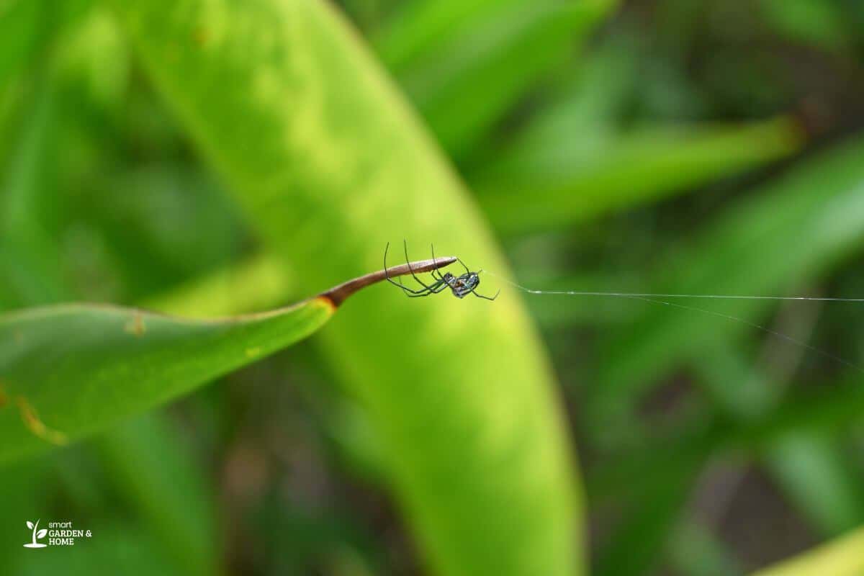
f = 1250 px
Tell me the distance from the viewpoint to the black spider seen at 439,279.
[1] 46 millimeters [2] 208 millimeters [3] 98 millimeters [4] 442 millimeters
Answer: [2] 208 millimeters
Which is the more faraway one, pixel 70,326 or pixel 445,470?
[1] pixel 70,326 [2] pixel 445,470
Answer: [2] pixel 445,470
what depth is pixel 326,201 at
[1] 183 millimeters [2] 386 millimeters
Answer: [1] 183 millimeters
what is distance of pixel 394,221 to the camera
[1] 186 millimeters [2] 89 millimeters
Answer: [1] 186 millimeters
